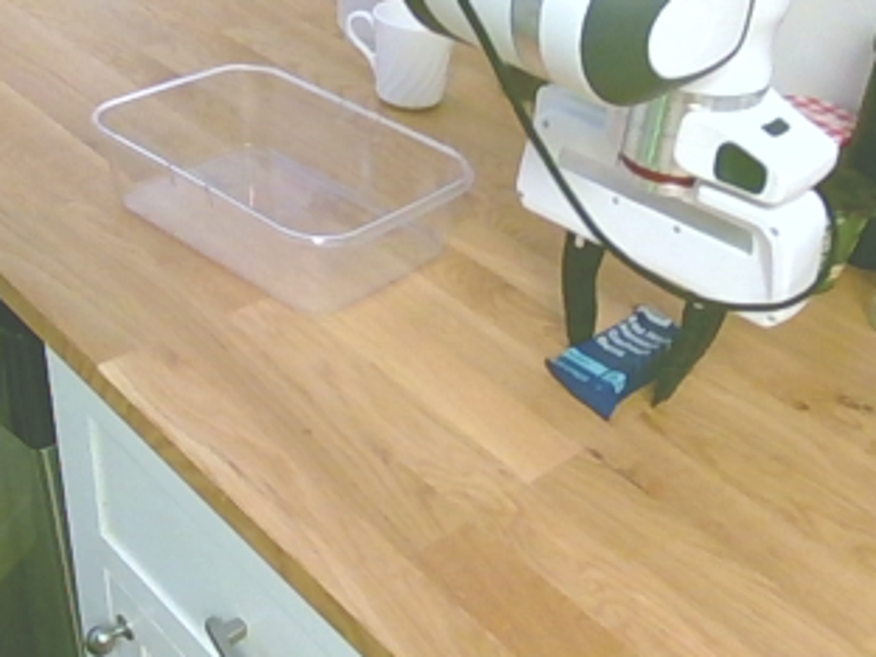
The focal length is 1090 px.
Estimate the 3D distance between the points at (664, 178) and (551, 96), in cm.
10.8
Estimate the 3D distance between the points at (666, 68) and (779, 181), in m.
0.10
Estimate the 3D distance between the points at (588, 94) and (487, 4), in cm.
6.8
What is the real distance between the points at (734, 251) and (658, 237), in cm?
5.1
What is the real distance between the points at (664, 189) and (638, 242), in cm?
3.9
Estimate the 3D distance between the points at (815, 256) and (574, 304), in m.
0.17
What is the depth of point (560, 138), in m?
0.68
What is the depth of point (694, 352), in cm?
67.8
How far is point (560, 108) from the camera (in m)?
0.68
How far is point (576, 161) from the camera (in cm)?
68.1
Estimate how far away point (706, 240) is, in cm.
63.2
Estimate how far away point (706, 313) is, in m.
0.66
